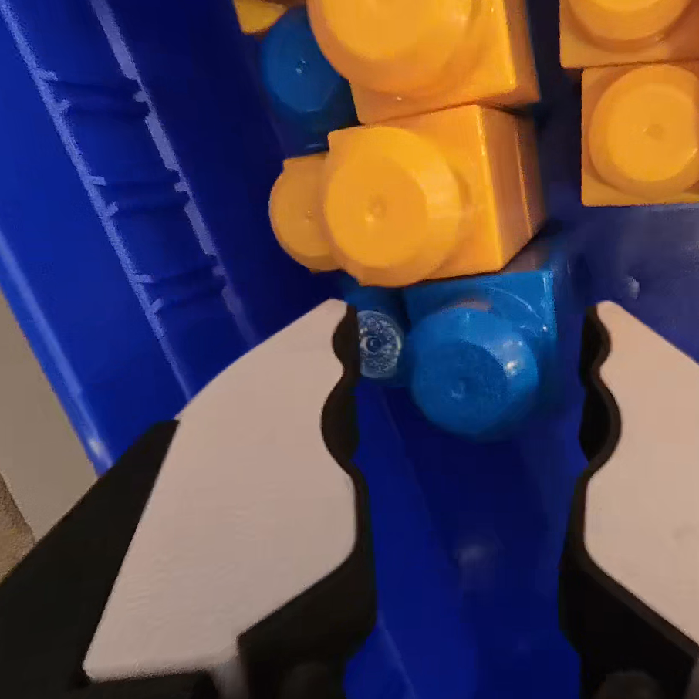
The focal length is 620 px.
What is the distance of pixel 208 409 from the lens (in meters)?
0.101

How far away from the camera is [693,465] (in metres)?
0.078

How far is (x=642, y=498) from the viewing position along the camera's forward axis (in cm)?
7.4

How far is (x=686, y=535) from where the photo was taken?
6.9 centimetres

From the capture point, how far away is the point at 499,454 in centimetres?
21.6

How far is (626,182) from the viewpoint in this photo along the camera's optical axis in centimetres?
12.2

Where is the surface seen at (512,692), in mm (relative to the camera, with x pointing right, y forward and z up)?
(63, 227, -129)

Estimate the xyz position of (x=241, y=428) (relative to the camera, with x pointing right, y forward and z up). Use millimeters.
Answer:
(-14, 96, -12)

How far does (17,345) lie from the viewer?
0.292 metres

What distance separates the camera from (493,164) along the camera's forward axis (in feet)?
0.385

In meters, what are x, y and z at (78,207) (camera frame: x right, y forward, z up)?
(-0.056, 0.150, 0.031)

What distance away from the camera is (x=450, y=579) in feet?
0.776
